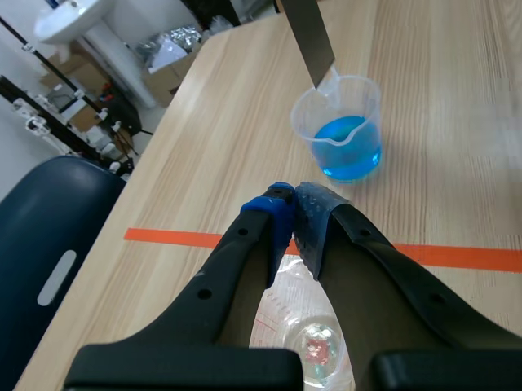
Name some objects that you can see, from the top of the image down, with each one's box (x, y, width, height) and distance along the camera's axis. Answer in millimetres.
- white pedestal sink: [34, 0, 122, 108], 1811 mm
- cardboard box: [142, 51, 56, 57], 2190 mm
- cardboard box: [40, 54, 69, 45], 2207 mm
- clear plastic cup: [291, 70, 92, 112], 387 mm
- cardboard box: [69, 106, 32, 26], 2017 mm
- cardboard box: [111, 129, 23, 30], 2009 mm
- dark blue chair: [0, 156, 126, 235], 610 mm
- orange tape strip: [124, 228, 398, 45], 267 mm
- clear plastic cup: [250, 256, 103, 135], 313 mm

